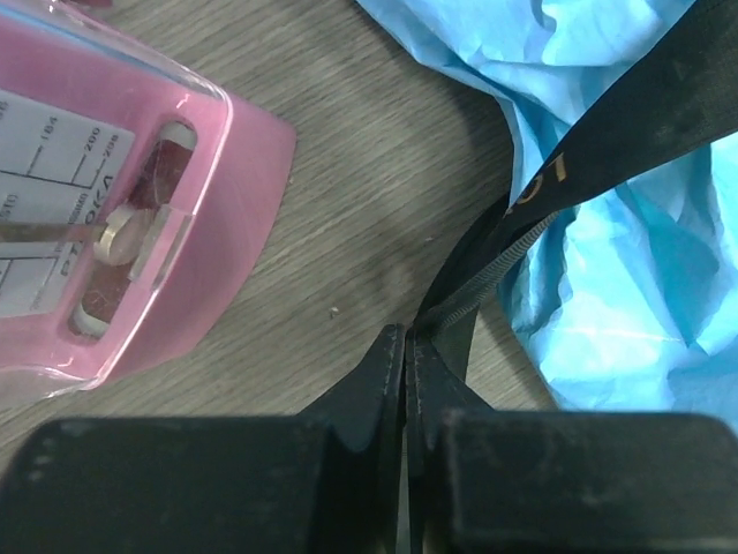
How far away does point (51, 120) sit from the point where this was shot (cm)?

roughly 8.6 centimeters

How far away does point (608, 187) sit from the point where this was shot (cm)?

roughly 10.8 centimeters

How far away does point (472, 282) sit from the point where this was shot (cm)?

roughly 13.3 centimeters

